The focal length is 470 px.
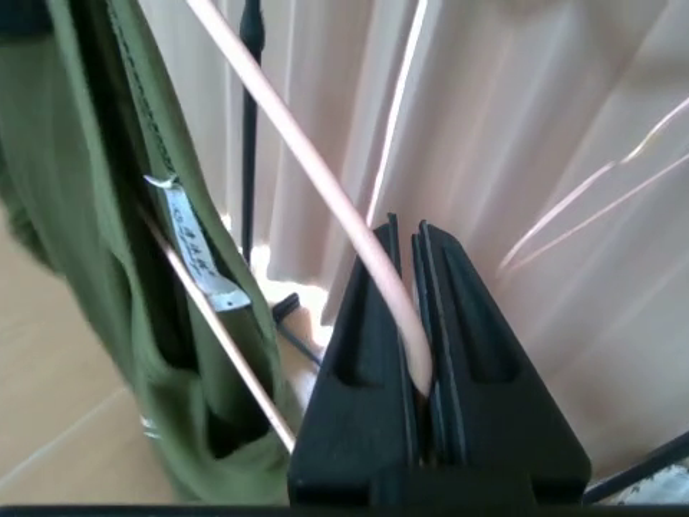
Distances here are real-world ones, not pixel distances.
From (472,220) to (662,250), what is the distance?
25.5 centimetres

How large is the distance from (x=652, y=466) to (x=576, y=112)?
0.41 metres

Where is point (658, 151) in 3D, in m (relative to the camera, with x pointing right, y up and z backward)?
(0.343, 0.117, -0.488)

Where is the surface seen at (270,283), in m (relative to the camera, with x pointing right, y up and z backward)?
(-0.189, -0.066, -1.224)

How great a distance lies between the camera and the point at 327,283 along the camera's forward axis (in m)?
1.05

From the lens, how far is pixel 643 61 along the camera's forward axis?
43.8 centimetres

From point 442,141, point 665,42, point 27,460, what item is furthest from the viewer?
point 27,460

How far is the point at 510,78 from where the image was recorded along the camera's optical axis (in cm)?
53.2

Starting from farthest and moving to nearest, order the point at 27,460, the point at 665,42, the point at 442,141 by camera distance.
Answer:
the point at 27,460, the point at 442,141, the point at 665,42

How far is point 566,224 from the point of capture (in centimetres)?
61.9

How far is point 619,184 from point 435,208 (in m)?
0.27

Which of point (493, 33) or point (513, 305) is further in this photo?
point (513, 305)

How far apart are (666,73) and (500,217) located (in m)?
0.28

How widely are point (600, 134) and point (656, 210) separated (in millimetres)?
117

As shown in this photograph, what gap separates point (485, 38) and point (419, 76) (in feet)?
0.33

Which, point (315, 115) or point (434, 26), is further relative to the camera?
point (315, 115)

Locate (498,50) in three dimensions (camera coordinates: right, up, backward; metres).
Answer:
(0.175, 0.235, -0.518)

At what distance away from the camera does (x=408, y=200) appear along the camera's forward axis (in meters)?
0.75

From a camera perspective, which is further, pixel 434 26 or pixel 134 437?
pixel 134 437

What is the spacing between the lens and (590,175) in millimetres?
552

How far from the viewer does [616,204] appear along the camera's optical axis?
0.56 m

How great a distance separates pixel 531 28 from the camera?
0.48m

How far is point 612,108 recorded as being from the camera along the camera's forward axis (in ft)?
1.59
